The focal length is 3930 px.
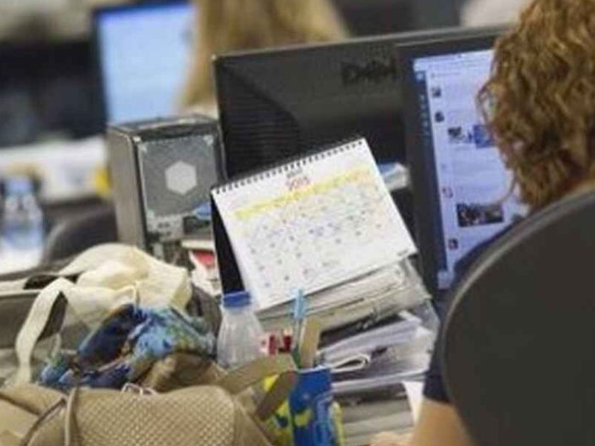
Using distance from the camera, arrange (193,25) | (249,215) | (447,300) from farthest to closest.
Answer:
(193,25), (249,215), (447,300)

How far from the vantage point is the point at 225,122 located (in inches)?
216

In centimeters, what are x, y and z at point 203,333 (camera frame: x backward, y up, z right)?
(-490, -14, -12)

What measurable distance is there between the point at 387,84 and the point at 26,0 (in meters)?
6.76

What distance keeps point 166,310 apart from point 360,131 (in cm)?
83

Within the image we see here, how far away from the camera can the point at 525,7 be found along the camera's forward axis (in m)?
4.52

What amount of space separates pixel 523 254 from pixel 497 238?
74 mm

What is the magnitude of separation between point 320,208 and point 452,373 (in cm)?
95

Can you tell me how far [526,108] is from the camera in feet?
14.3

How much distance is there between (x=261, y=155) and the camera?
5499mm

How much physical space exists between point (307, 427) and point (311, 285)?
0.29 meters

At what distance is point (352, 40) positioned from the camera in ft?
18.7

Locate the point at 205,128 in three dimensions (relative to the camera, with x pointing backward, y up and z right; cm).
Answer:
(-551, 13, -13)

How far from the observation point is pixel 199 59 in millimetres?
8399

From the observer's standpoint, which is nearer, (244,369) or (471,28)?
(244,369)

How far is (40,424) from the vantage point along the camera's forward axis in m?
4.52

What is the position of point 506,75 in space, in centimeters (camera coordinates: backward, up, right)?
(-442, 17, 24)

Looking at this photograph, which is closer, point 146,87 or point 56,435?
point 56,435

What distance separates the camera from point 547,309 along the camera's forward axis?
3.96 meters

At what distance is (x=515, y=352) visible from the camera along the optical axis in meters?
3.98

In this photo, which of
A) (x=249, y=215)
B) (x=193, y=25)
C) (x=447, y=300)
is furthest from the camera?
(x=193, y=25)

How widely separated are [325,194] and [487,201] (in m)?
0.42

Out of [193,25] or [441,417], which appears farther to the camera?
[193,25]
